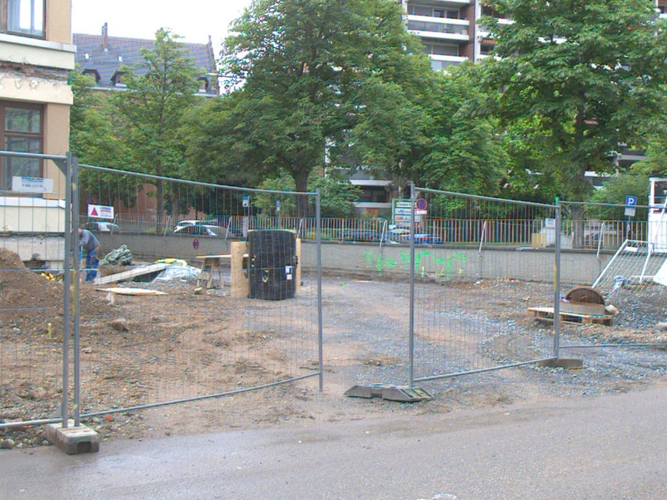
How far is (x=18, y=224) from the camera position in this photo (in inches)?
1076

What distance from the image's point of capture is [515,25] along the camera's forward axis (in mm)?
31704

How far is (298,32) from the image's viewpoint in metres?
39.0

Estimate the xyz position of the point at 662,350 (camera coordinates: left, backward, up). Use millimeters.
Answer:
(-4699, -14033, -1374)

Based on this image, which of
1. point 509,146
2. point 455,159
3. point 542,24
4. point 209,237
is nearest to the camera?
point 542,24

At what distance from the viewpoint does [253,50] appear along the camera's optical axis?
3775cm

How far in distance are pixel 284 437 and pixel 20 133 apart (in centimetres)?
2208

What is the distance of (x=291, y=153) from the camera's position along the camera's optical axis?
4153 cm

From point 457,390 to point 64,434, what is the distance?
4.55 meters

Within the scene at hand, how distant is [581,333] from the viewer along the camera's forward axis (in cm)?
1549

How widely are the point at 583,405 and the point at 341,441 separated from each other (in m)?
3.00

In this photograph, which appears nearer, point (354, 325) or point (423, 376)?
point (423, 376)

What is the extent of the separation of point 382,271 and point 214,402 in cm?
2286

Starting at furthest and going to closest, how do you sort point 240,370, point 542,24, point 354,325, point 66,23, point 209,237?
1. point 209,237
2. point 542,24
3. point 66,23
4. point 354,325
5. point 240,370

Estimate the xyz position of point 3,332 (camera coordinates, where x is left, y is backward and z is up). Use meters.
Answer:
(4.40, -13.28, -1.05)

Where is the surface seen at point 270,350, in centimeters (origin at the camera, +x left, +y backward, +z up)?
(84, -1334, -129)

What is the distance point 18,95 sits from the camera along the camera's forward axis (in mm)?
27209

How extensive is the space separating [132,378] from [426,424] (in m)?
3.47

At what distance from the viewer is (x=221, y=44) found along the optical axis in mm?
40909

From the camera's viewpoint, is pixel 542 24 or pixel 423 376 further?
pixel 542 24

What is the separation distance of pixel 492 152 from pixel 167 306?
39222 mm

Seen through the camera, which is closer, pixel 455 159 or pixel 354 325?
pixel 354 325

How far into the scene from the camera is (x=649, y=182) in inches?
1826
